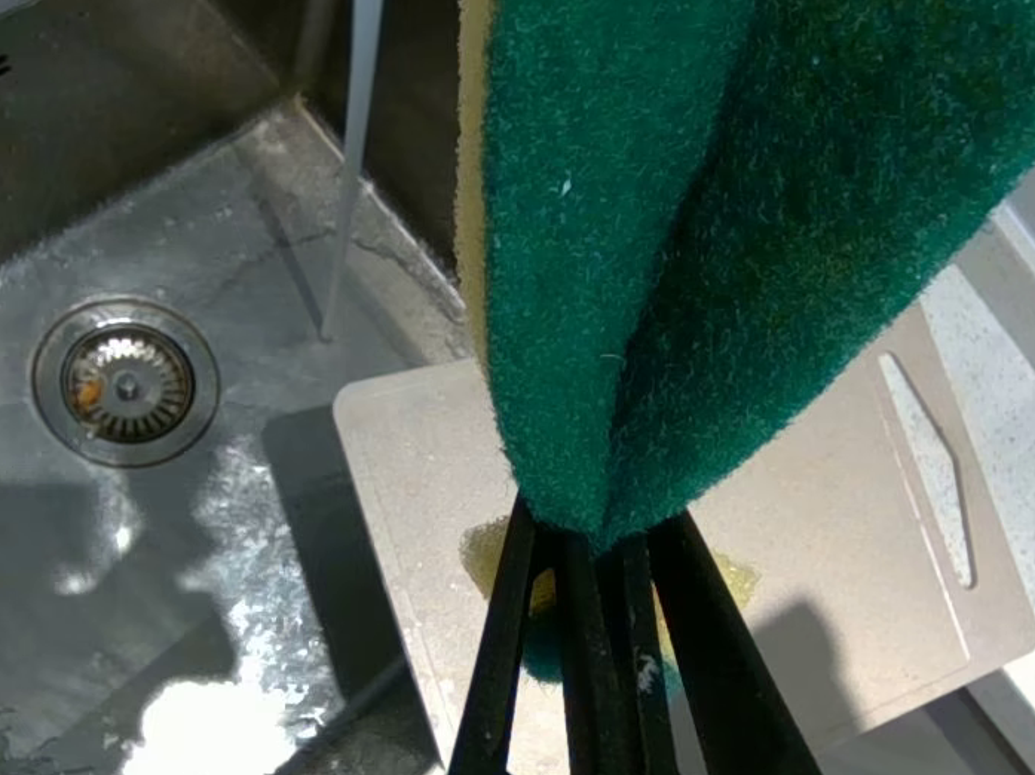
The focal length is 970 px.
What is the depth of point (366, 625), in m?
0.648
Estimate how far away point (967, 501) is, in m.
0.565
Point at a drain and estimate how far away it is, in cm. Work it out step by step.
Position in the image: (123, 360)
Opposite edges: (34, 383), (217, 383)
Apparent span = 217 - 34 = 183 px
True span: about 11.2 cm
Distance = focal length * true span / apparent span = 970 * 11.2 / 183 = 59.4 cm
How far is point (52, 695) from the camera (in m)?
0.577
